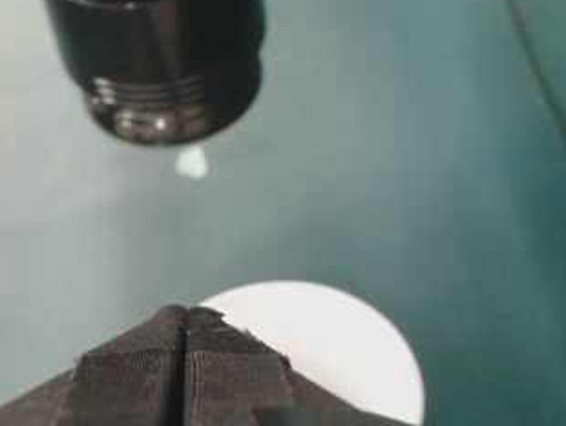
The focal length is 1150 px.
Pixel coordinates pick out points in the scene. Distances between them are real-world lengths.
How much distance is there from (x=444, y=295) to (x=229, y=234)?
0.292 ft

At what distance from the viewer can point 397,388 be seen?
32.5 cm

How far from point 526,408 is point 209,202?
156mm

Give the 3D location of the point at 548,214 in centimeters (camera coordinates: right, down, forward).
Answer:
(10.2, 0.1, 44.7)

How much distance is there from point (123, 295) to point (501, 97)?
7.15 inches

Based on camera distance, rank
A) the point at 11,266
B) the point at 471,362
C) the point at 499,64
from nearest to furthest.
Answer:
the point at 471,362 → the point at 11,266 → the point at 499,64

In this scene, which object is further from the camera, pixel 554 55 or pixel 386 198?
pixel 554 55

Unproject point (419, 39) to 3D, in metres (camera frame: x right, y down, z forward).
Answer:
(0.061, -0.077, 0.525)

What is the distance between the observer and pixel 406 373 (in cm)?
32.4

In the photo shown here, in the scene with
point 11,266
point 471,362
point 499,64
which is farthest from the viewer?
point 499,64

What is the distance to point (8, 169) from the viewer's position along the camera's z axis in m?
0.492

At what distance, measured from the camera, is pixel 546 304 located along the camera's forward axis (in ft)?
1.369

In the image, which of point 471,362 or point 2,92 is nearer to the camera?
point 471,362

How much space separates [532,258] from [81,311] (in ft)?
0.562

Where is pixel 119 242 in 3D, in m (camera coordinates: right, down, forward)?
(-0.065, 0.012, 0.458)

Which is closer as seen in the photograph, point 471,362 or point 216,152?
point 471,362

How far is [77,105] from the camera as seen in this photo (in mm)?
516

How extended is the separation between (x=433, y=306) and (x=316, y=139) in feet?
0.330

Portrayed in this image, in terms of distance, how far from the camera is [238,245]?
17.72 inches

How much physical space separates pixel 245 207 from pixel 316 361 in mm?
134

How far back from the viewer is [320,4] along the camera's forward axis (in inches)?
21.60

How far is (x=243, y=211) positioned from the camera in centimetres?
46.3

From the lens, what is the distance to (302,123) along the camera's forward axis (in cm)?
49.4
